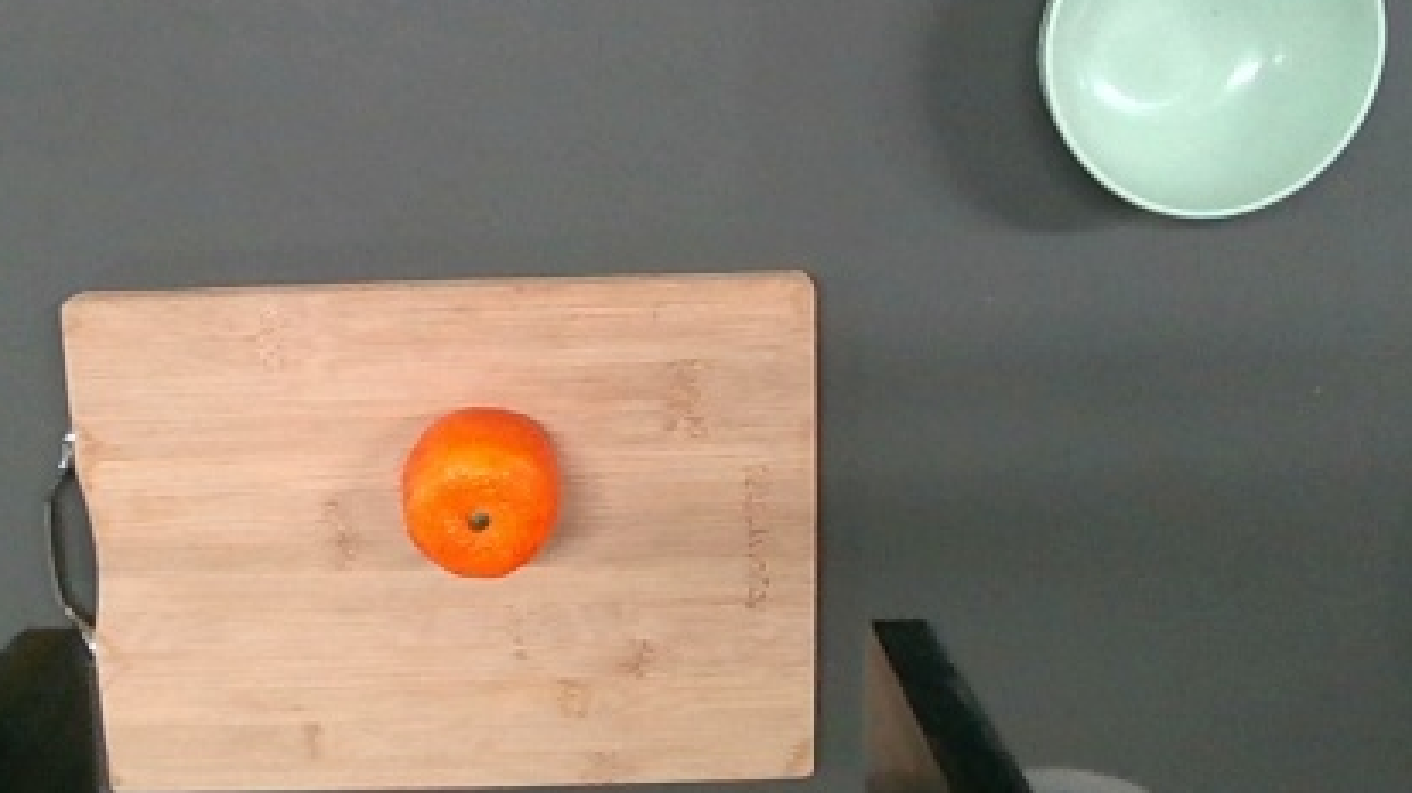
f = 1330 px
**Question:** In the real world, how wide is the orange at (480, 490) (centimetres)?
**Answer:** That'd be about 6.6 cm.

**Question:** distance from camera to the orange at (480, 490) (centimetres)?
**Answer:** The orange at (480, 490) sits about 53.3 cm away.

